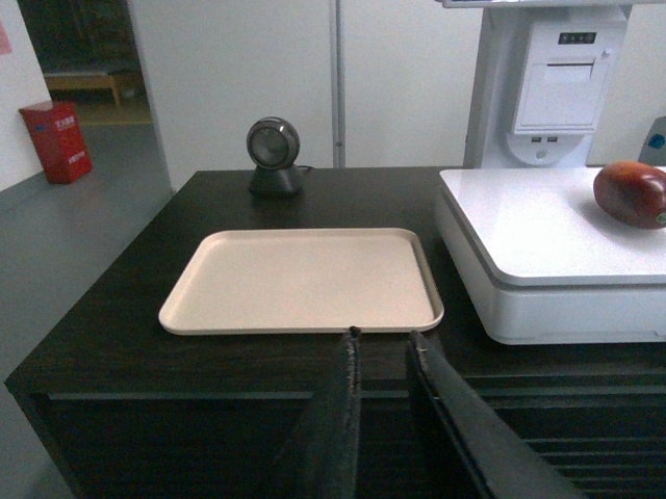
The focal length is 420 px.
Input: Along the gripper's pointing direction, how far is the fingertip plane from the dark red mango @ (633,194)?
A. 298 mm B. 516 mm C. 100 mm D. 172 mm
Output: A. 298 mm
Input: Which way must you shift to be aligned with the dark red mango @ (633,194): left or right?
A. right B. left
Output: A. right
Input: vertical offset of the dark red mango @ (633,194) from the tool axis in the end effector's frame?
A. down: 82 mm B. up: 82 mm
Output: A. down: 82 mm
